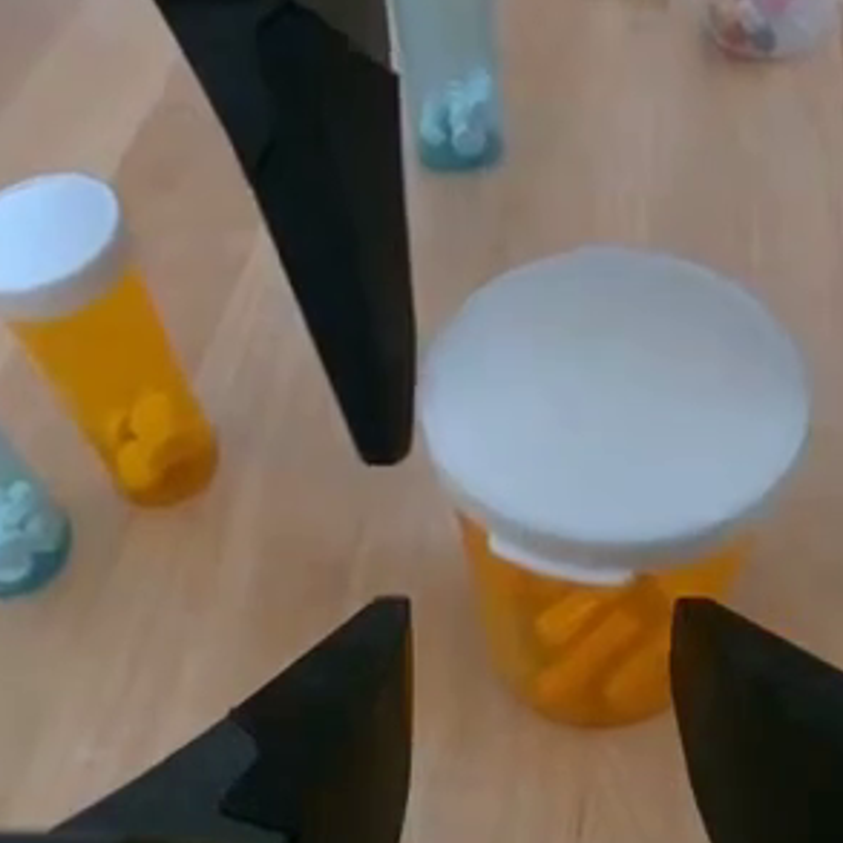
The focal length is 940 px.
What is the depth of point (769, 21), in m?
0.240
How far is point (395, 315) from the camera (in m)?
0.112
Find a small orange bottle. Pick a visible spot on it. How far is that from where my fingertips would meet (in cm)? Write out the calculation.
Where the fingertips would meet: pixel (534, 649), depth ~ 11.0 cm
Small orange bottle: pixel (47, 271), depth ~ 13.6 cm
Forward = object depth - fingertip depth = 13.6 - 11.0 = 2.6 cm
Right of the fingertips ~ -6.9 cm
Down from the fingertips ~ -5.1 cm
Total distance = sqrt(forward**2 + right**2 + down**2) = sqrt(2.6**2 + (-6.9)**2 + (-5.1)**2) = 9.0 cm
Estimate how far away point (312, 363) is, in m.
0.202
